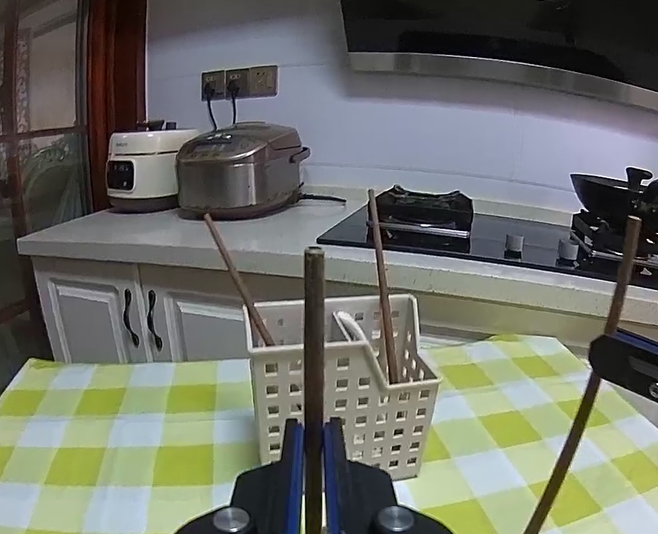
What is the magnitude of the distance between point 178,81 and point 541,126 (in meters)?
1.11

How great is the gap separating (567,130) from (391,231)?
2.076ft

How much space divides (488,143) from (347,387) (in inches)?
39.73

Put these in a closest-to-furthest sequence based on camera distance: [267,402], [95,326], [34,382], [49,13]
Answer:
[267,402]
[34,382]
[95,326]
[49,13]

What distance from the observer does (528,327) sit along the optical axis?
2.148ft

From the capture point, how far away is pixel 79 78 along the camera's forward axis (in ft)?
4.04

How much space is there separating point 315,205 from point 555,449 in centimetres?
89.0

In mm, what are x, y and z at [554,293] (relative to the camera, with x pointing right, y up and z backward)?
(341, -31, -614)

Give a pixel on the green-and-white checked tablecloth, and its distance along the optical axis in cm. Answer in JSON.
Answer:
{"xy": [63, 470], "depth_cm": 34.1}

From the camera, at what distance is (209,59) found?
1.28 m

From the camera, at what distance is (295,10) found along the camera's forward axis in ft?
3.83

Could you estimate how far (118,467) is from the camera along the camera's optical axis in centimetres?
35.6

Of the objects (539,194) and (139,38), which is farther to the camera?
(139,38)

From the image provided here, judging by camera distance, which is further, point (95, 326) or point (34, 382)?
point (95, 326)

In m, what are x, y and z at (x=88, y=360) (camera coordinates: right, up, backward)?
(-0.609, -0.222, -0.994)

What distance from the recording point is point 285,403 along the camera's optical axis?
1.010 feet

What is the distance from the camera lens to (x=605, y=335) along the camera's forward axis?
0.16 metres

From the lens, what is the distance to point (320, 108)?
1.24m
